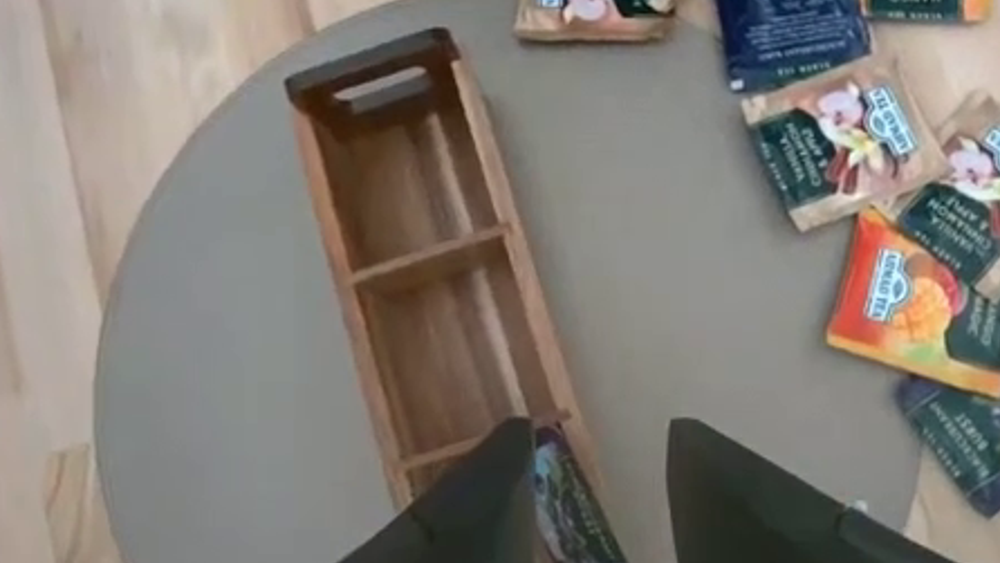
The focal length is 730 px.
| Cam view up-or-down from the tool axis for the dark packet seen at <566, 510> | down |
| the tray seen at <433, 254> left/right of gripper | left |
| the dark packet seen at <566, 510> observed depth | 26.7 centimetres |
